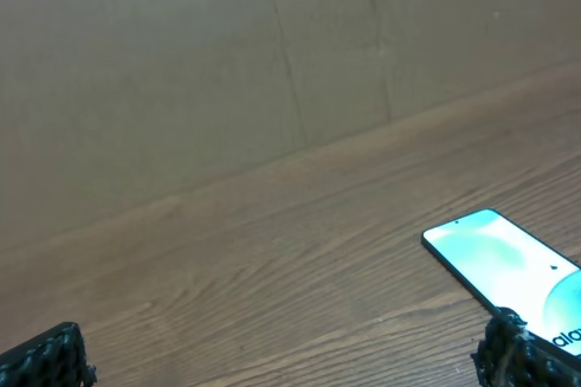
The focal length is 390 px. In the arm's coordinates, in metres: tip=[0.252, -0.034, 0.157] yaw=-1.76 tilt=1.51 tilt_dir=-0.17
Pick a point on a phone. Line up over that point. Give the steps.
Phone: at (534, 278)
Going straight down, the gripper lands: below the image
Gap right in the image ≈ 0.162 m
Gap up in the image ≈ 0.154 m
Image right, in the arm's axes = (cos(yaw), sin(yaw)) = (cos(-1.76), sin(-1.76)) = (-0.188, -0.982)
Image up, in the arm's axes = (-sin(yaw), cos(yaw)) = (0.982, -0.188)
Move = gap right × image right + gap up × image up = 0.162 × (-0.188, -0.982) + 0.154 × (0.982, -0.188) = (0.121, -0.188) m
Target = tip + move = (0.252, -0.034) + (0.121, -0.188) = (0.373, -0.222) m
Distance to move = √(0.121² + (-0.188)²) = 0.224 m
Lined up before the move (within 0.02 m)? 0.224 ≥ 0.02, so no
